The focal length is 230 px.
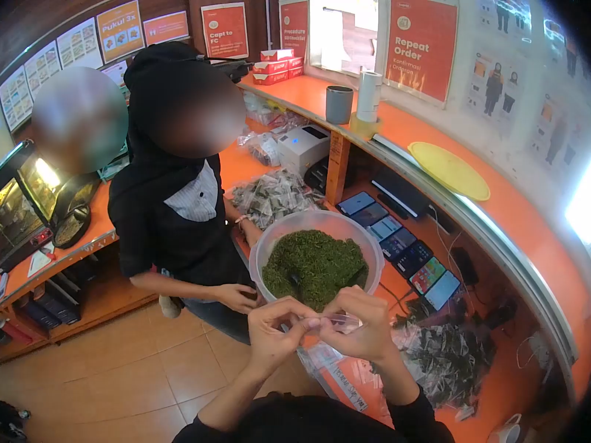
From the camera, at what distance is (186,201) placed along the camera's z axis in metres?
0.48

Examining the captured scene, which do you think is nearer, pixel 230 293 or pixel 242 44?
pixel 230 293

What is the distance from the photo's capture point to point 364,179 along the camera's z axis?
2.993ft

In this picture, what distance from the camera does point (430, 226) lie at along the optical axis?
786 mm

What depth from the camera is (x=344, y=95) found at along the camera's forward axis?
604 millimetres

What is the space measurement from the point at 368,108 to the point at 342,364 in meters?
0.68

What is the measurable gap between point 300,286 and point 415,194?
660 mm

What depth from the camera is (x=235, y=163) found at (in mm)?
1463

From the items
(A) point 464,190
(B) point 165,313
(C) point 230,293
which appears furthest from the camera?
(B) point 165,313

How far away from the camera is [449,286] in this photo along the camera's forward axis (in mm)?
601

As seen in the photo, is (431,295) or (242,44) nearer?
(431,295)

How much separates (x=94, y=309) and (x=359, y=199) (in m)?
2.05

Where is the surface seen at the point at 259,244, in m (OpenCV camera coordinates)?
(-0.073, 0.047, 0.456)

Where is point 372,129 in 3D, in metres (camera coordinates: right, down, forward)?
(0.228, -0.270, 0.600)

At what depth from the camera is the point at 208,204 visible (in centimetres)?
53.9

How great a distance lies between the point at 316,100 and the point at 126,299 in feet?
6.26

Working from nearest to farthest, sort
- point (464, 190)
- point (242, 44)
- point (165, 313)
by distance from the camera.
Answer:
point (464, 190), point (165, 313), point (242, 44)

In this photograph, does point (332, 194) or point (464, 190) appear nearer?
point (464, 190)

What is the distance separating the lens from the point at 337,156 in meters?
0.71

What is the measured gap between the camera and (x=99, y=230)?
886 millimetres

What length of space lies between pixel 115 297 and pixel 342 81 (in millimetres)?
2125

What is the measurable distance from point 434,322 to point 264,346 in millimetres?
528

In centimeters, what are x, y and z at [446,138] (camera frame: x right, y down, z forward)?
(114.0, -62.3, 134.8)
